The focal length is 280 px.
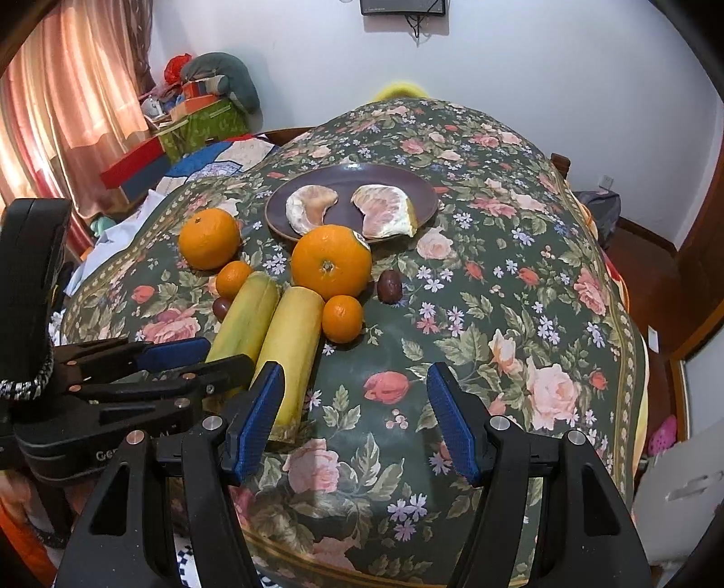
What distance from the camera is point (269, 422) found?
9.2 cm

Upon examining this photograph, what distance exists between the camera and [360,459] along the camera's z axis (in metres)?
0.142

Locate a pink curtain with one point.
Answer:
(72,91)

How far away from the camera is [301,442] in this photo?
0.493 ft

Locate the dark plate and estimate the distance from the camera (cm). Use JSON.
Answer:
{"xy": [346, 204], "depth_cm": 31.5}

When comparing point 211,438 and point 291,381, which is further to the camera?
point 291,381

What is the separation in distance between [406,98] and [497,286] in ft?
1.942

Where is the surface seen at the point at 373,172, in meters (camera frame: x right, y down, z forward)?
(0.027, -0.173, 0.350)

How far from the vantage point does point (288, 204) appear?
0.277 metres

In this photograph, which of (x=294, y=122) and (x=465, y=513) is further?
(x=294, y=122)

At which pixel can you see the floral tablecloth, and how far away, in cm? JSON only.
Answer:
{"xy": [497, 316], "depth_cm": 20.4}

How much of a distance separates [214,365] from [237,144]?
1.092 meters

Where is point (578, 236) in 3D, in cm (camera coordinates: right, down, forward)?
(29.6, -8.4, 27.4)

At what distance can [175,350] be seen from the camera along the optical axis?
0.158m

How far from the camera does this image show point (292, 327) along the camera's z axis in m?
0.178

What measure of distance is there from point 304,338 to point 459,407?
0.377ft

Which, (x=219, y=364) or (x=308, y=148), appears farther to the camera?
(x=308, y=148)

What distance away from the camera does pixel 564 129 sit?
940mm

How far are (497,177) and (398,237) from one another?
239 mm

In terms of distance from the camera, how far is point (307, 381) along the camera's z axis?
0.169 metres
